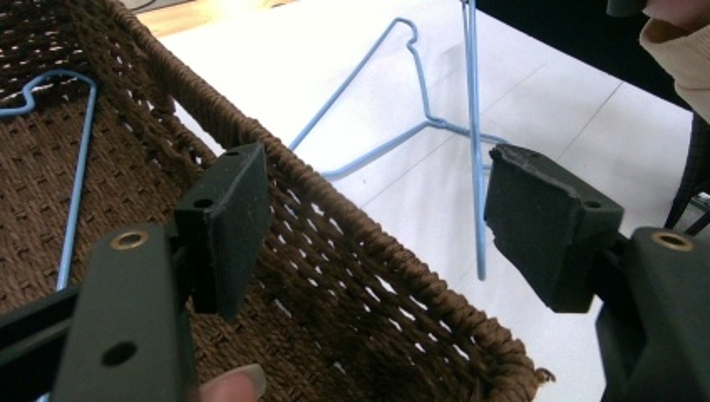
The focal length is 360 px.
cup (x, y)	Not in the image
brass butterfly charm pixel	Brass butterfly charm not visible
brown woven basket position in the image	x=193, y=92
